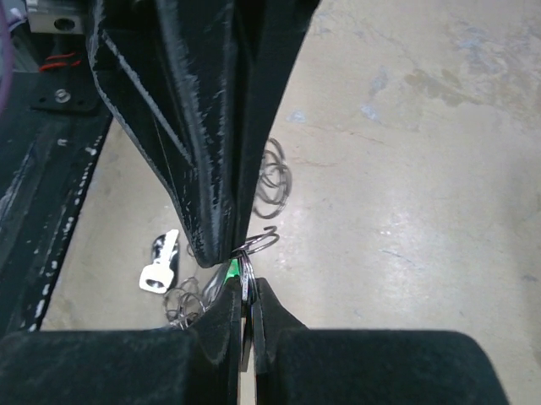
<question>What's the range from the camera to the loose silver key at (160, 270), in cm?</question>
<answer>About 28.9 cm from the camera.</answer>
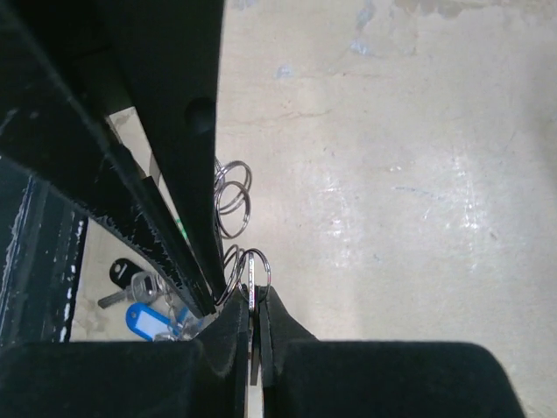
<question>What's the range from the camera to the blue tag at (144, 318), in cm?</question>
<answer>About 27.9 cm from the camera.</answer>
